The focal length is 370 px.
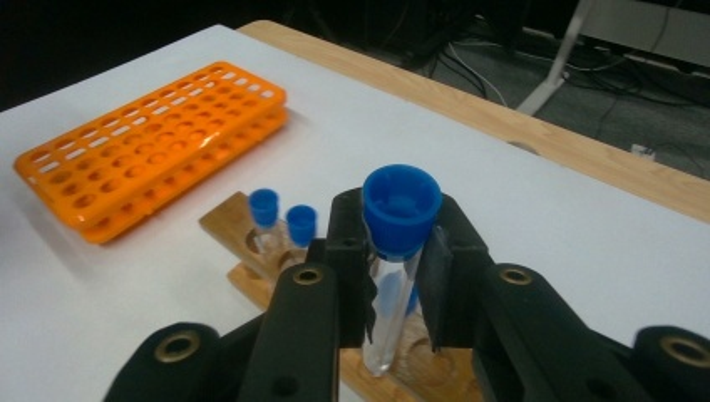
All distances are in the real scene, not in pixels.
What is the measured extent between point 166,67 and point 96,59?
0.712 meters

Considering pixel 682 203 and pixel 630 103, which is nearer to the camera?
pixel 682 203

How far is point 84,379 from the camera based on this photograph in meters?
0.254

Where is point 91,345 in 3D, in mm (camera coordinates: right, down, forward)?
(-196, 108, 269)

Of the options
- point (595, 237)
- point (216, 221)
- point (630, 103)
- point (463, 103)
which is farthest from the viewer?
point (630, 103)

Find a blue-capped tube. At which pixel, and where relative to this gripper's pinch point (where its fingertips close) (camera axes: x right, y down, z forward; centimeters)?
(394, 252), offset (0.0, 0.5, -3.2)

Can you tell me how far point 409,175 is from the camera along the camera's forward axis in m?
0.082

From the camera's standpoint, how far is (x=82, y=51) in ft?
3.309

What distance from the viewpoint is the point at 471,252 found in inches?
2.72

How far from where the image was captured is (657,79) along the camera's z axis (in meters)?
1.657

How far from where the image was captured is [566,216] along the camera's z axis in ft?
1.125

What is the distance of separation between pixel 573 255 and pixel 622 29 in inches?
58.19

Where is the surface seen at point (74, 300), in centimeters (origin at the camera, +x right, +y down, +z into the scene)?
(-22.7, 8.2, 29.3)

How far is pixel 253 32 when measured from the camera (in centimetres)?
66.1

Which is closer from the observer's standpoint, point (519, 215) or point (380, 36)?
point (519, 215)

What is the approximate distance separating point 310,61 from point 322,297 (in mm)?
581

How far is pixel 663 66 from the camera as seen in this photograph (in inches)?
67.05
